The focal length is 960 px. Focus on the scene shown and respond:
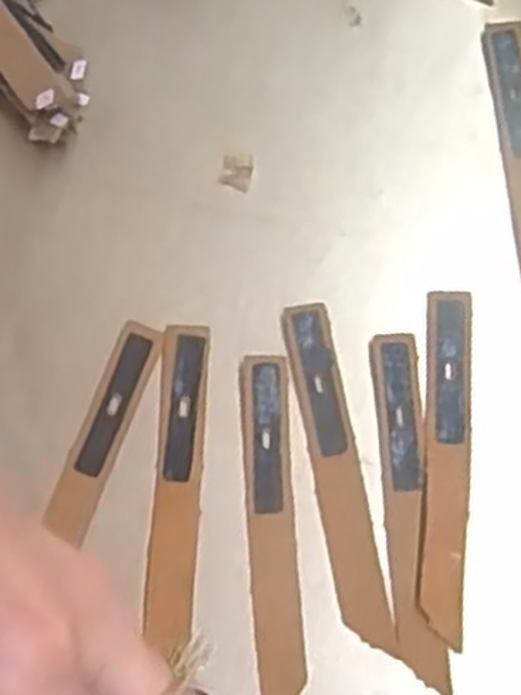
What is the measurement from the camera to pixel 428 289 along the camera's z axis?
36.1cm

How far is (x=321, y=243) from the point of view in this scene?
36.7 cm

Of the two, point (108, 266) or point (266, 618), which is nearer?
point (266, 618)

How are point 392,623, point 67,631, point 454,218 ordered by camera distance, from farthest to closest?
point 454,218 → point 392,623 → point 67,631

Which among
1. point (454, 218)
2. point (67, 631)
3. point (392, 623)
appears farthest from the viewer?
point (454, 218)

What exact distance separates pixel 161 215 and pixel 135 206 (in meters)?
0.01

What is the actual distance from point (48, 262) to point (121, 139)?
0.06 metres

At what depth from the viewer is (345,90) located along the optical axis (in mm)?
383

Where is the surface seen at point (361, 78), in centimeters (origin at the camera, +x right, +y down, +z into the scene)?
(4.1, -10.8, 38.4)

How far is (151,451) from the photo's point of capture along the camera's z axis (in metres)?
0.35

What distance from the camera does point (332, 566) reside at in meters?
0.34

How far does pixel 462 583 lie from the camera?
0.33 meters

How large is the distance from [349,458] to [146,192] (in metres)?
0.13

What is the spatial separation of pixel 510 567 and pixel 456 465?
40 millimetres

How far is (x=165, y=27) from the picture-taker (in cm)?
39.3

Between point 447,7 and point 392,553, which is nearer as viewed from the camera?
point 392,553

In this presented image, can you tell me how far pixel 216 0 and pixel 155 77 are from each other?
0.04 meters

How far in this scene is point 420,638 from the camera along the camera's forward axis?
13.00 inches

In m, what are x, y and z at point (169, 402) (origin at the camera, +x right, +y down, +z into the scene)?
(-0.033, 0.020, 0.354)

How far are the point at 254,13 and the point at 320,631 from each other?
0.799 feet

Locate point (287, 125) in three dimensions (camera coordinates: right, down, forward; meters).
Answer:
(0.011, -0.088, 0.380)

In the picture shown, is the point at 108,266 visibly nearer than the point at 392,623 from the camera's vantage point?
No

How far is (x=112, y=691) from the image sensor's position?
0.23 metres
